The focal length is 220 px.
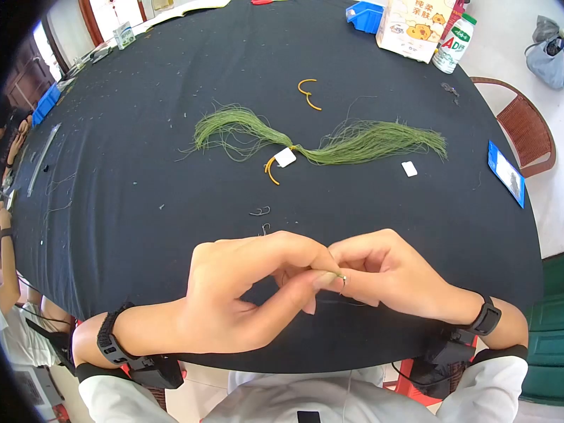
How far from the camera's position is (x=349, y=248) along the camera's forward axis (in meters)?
0.152

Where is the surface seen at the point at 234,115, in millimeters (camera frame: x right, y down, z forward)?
(-66, -129, 269)

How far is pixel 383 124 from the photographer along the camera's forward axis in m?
0.270

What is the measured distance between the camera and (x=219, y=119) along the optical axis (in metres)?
0.268

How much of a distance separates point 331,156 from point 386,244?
135mm

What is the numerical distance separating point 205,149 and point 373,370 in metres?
0.496

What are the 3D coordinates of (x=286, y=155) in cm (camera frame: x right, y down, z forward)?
(0.5, -6.4, 24.4)

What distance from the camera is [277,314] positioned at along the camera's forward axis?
0.104 m

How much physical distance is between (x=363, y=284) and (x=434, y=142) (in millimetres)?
269

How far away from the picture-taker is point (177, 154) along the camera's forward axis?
0.815 feet

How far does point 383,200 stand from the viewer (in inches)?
9.12

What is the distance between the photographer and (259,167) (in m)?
0.243

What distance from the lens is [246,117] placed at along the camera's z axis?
267mm

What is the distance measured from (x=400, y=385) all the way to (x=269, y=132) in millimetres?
706

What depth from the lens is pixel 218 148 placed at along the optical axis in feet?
0.829

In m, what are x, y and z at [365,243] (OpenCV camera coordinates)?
(0.062, 0.024, 0.152)
